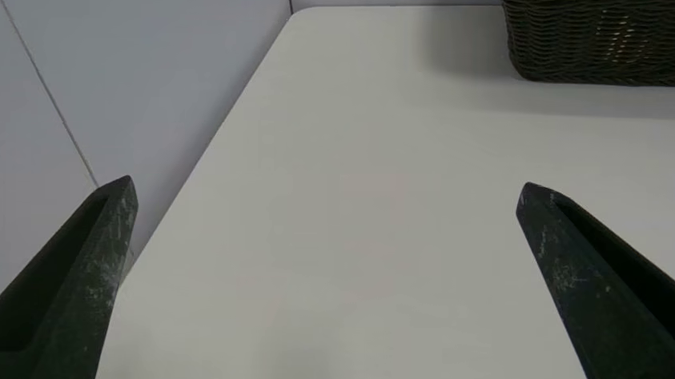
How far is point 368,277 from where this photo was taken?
1.082ft

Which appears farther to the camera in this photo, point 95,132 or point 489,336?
point 95,132

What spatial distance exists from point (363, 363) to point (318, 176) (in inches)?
6.47

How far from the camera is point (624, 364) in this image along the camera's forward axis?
0.089 metres

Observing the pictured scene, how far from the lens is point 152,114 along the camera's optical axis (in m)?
0.385

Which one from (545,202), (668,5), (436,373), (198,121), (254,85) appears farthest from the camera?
(254,85)

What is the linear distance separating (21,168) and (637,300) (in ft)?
0.935

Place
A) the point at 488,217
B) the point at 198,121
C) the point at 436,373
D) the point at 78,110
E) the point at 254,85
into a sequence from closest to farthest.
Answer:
the point at 436,373 → the point at 78,110 → the point at 488,217 → the point at 198,121 → the point at 254,85

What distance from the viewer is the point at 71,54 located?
11.57 inches

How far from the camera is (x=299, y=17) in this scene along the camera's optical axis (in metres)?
0.632

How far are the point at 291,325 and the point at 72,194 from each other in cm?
15.8

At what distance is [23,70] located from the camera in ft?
0.852

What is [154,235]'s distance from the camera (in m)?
0.372

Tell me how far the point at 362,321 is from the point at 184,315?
11.2 cm

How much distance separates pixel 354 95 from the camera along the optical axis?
0.489m

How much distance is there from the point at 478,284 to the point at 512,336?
1.52 inches

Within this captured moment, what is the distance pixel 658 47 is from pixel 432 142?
18.5 centimetres

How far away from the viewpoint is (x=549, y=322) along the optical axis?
0.297m

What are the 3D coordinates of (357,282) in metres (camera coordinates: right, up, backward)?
(0.012, -0.059, -0.327)

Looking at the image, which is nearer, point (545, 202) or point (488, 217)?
point (545, 202)

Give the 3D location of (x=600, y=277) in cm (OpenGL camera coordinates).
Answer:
(4.6, -1.6, -9.5)

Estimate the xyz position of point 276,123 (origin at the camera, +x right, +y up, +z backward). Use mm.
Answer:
(-56, 59, -467)

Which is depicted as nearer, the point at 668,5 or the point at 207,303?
the point at 207,303
